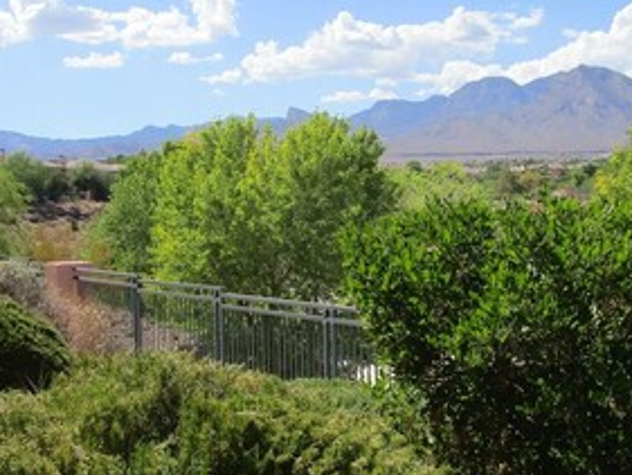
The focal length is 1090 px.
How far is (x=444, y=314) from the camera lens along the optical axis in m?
5.49

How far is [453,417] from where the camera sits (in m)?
5.47

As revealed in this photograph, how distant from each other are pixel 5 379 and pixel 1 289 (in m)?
3.95

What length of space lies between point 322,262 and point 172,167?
882cm

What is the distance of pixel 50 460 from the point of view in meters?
3.66

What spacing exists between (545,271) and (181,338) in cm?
953

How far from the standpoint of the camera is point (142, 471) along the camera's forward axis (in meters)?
3.66

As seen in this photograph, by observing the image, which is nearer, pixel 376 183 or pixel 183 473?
pixel 183 473

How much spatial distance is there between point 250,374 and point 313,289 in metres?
24.3

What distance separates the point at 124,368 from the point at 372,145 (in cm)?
2690

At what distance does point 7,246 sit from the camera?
27814 millimetres

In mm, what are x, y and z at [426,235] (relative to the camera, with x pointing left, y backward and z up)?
(-584, -5758, 13)

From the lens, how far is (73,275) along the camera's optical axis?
1698cm

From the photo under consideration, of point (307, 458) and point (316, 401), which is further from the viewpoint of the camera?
point (316, 401)

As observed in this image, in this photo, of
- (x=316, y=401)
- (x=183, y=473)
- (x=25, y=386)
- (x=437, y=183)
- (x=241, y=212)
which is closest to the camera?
(x=183, y=473)

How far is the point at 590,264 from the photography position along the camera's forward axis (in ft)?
16.9

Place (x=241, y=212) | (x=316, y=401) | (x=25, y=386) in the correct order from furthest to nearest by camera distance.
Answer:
(x=241, y=212) > (x=25, y=386) > (x=316, y=401)

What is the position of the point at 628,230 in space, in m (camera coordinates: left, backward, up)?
(-1.54, -5.34, 0.03)

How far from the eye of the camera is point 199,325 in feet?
45.6

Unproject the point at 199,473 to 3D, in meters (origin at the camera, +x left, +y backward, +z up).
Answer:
(0.39, -3.69, -0.78)

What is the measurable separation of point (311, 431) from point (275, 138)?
1168 inches

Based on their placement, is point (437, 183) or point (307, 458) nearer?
point (307, 458)

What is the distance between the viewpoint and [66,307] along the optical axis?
48.9 feet
